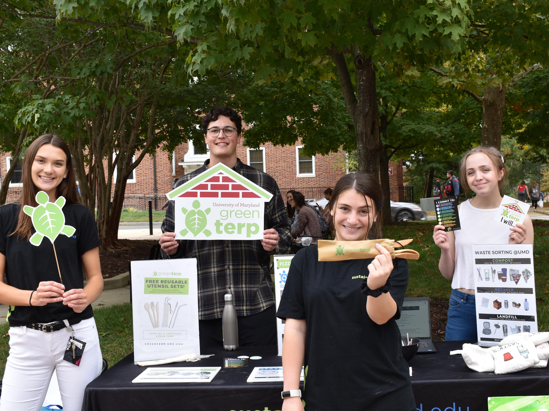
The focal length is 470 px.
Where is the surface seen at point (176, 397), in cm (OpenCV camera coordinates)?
(-49, 96, 233)

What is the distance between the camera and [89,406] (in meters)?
2.28

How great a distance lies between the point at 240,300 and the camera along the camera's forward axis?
9.07ft

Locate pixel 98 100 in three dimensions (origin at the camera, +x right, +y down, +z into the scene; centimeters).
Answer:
(-247, -147, 657)

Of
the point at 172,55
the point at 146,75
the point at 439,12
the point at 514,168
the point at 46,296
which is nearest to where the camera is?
the point at 46,296

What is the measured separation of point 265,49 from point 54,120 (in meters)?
2.88

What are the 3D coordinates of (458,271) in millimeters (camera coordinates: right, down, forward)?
(1114, 401, 2846)

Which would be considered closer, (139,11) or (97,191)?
(139,11)

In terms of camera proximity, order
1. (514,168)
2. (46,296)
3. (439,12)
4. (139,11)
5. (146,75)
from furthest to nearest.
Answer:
(514,168) > (146,75) > (139,11) > (439,12) > (46,296)

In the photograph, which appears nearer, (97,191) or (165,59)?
(165,59)

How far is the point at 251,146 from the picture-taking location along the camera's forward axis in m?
14.1

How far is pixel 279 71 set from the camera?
5.13 m

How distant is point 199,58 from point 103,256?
7.29 meters

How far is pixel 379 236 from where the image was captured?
441cm

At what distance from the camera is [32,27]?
8.29m

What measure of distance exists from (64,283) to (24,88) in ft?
18.2

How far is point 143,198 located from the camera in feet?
93.0

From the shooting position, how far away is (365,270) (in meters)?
1.80

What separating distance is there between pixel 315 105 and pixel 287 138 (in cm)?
123

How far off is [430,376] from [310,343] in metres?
0.94

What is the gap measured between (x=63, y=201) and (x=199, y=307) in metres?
1.00

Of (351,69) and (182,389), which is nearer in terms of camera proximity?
(182,389)

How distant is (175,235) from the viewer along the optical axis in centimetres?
273
